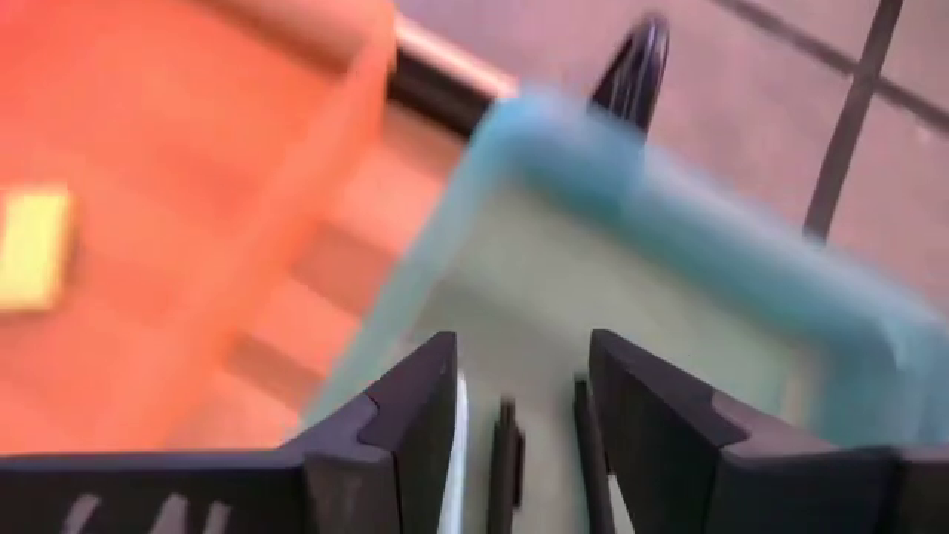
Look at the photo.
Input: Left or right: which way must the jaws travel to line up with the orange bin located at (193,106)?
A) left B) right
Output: A
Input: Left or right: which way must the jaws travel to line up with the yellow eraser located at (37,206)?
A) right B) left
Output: B
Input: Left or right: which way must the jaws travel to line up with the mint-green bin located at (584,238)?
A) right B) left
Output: A
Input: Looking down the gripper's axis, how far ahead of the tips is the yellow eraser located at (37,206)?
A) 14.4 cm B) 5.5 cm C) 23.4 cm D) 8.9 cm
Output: D
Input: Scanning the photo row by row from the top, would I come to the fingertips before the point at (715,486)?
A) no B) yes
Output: B
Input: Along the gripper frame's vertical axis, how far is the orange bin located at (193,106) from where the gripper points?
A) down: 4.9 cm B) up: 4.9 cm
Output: B
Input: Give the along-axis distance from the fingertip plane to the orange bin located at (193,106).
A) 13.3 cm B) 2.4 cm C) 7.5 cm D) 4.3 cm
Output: A
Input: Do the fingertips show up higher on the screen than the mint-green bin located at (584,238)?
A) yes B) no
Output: B
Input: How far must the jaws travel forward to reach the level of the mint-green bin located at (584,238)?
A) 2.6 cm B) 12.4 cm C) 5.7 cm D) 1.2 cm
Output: B
